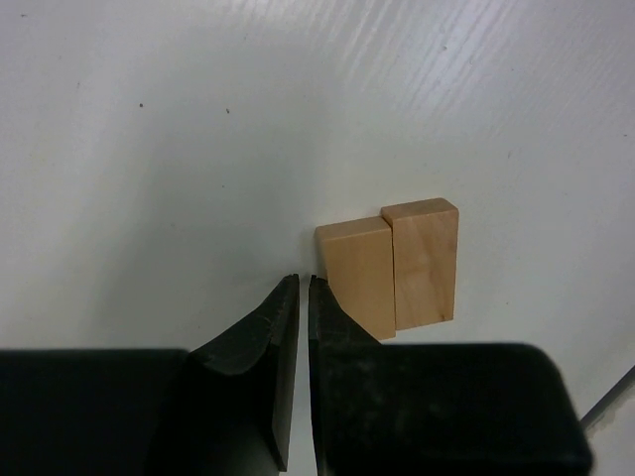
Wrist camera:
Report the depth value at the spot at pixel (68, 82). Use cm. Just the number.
11.3
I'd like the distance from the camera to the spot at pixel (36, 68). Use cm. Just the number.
11.0
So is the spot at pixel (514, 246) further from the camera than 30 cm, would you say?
No
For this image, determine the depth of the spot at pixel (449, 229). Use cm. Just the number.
14.2
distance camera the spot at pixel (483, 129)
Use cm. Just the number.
14.1
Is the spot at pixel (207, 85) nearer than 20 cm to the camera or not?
Yes
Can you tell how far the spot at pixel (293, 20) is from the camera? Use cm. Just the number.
11.6
